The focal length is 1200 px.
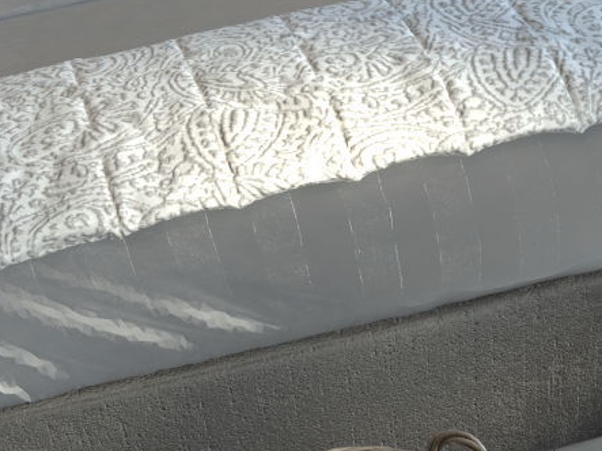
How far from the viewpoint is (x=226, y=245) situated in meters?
1.42

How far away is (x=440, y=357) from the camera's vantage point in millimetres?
1567

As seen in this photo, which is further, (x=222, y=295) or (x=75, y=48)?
(x=75, y=48)

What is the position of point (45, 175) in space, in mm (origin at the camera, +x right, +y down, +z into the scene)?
(-300, -58, 1419)

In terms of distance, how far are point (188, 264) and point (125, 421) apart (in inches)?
9.5

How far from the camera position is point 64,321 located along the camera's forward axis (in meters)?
1.40

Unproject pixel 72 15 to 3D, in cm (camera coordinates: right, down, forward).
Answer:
(-36, -33, 194)

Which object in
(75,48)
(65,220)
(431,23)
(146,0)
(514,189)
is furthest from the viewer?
(146,0)

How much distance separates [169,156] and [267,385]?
320 millimetres

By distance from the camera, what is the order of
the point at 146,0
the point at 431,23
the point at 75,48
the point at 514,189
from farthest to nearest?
the point at 146,0, the point at 75,48, the point at 431,23, the point at 514,189

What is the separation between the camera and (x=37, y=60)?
1.79 meters

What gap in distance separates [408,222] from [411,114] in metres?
0.13

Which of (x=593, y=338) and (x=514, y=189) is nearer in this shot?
(x=514, y=189)

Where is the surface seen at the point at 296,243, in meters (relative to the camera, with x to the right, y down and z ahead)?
(0.00, 0.02, 1.43)

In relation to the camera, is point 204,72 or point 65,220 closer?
point 65,220

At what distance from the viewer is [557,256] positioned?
1.49m

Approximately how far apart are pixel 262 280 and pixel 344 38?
36cm

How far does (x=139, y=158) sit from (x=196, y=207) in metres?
0.10

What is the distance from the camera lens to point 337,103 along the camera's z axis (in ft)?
4.81

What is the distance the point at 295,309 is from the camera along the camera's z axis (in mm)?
1471

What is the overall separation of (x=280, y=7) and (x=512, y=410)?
69cm

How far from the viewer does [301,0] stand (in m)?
1.84

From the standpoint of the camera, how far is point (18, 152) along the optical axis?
145 centimetres
